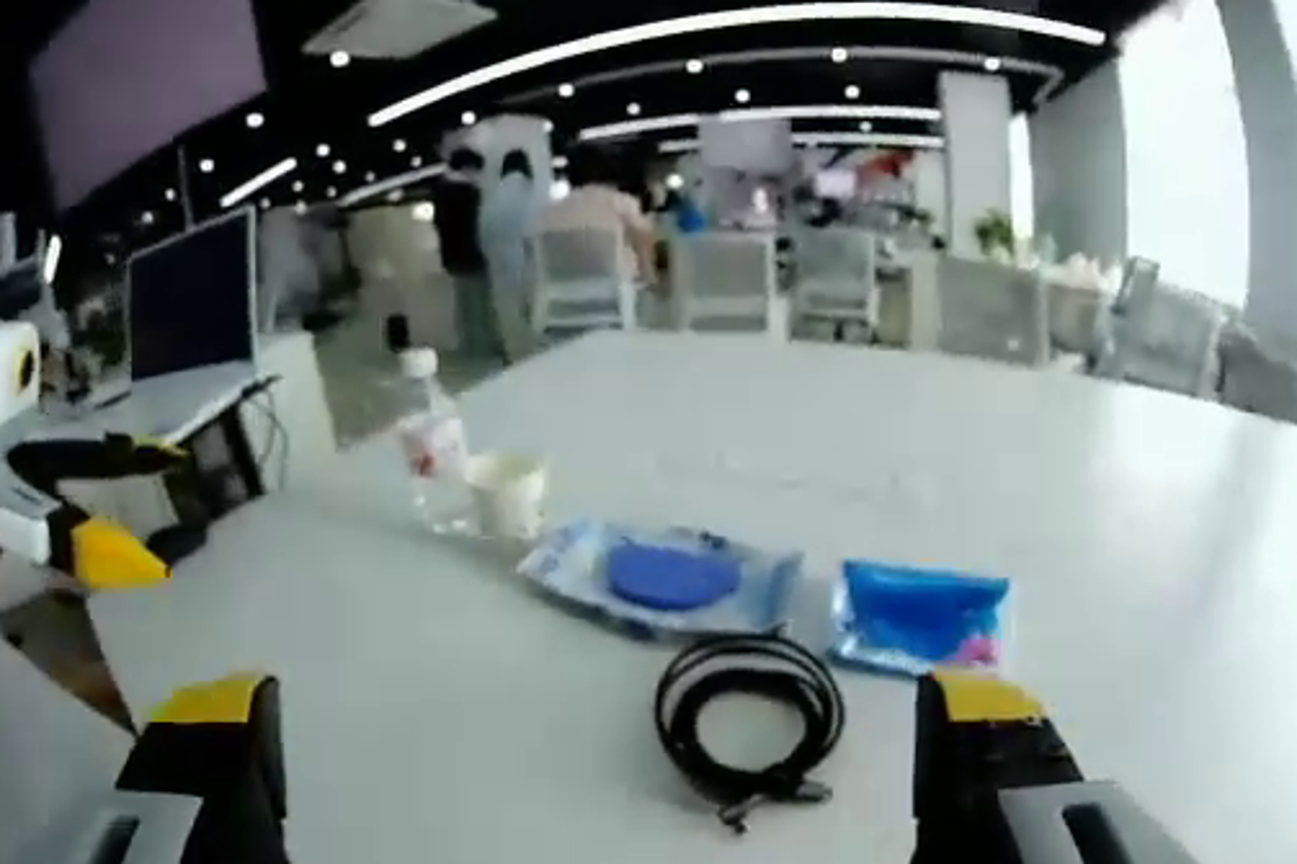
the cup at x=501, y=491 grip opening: 0.06m
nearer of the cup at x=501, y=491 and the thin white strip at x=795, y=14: the cup
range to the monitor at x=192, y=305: 0.65m
